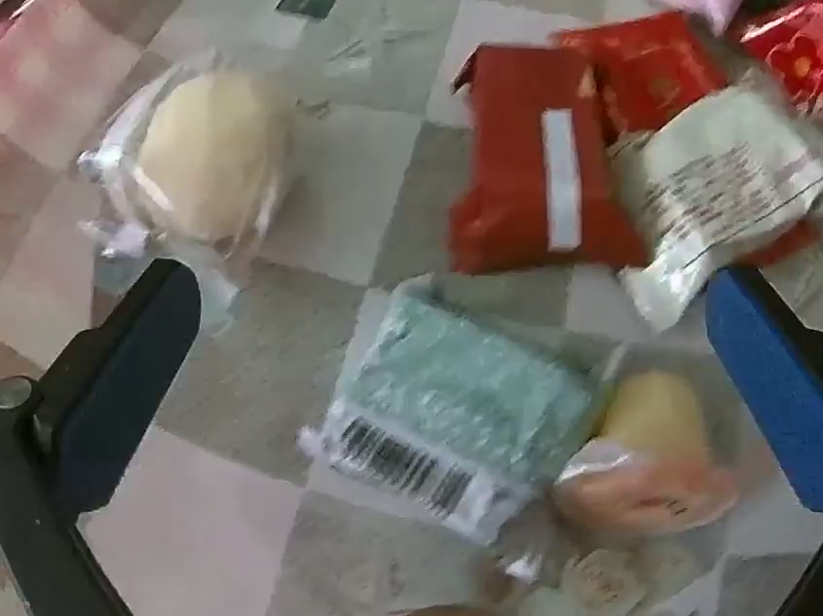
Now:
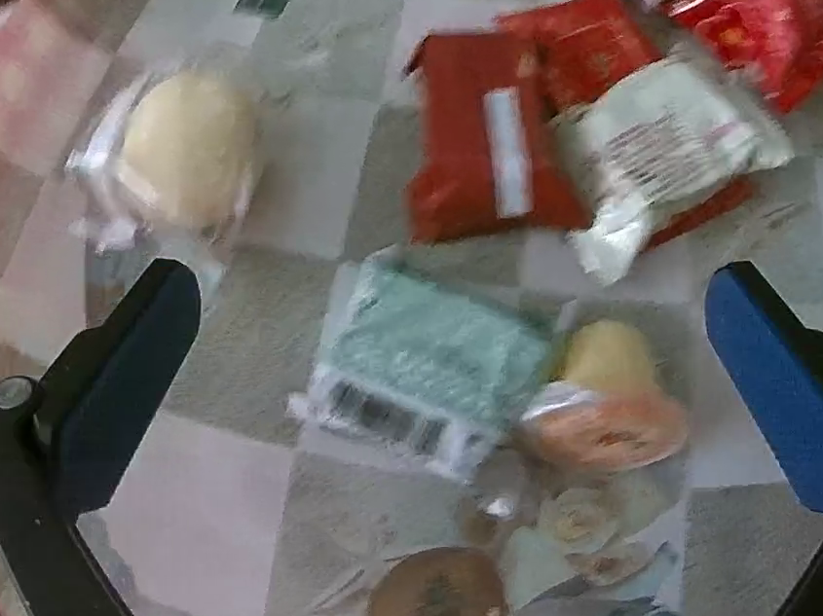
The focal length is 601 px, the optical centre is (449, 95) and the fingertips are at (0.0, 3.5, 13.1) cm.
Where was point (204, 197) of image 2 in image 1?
[223, 206]
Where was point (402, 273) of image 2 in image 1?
[436, 306]
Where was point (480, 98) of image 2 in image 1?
[534, 119]
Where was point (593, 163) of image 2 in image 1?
[654, 196]
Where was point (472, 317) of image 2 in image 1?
[510, 359]
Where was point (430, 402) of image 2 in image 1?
[457, 451]
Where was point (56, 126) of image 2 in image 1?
[75, 119]
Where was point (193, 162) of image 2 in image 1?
[214, 168]
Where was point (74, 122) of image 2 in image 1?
[95, 116]
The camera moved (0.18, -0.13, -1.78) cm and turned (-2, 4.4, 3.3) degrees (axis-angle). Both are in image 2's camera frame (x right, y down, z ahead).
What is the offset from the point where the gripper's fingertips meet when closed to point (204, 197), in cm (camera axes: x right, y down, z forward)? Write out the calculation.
In image 1: (223, 206)
Lens distortion: too large to triangulate
Depth ≈ 16.6 cm
Right of the camera ≈ -7.3 cm
Down from the camera ≈ 3.0 cm
From the fingertips = (right, down, depth) - fingertips = (-7.3, 3.0, 16.6) - (0.0, 3.5, 13.1) = (-7.3, -0.5, 3.5) cm
Between the fingers? no
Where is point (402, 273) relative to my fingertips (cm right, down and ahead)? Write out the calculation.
In image 1: (436, 306)
Lens distortion: too large to triangulate
Depth ≈ 17.1 cm
Right of the camera = (x - centre x) * depth / focal length = (402 - 449) * 17.1 / 601 = -1.3 cm
Down from the camera = (y - centre y) * depth / focal length = (273 - 95) * 17.1 / 601 = 5.1 cm
From the fingertips = (right, down, depth) - fingertips = (-1.3, 5.1, 17.1) - (0.0, 3.5, 13.1) = (-1.3, 1.6, 4.0) cm
Between the fingers? no
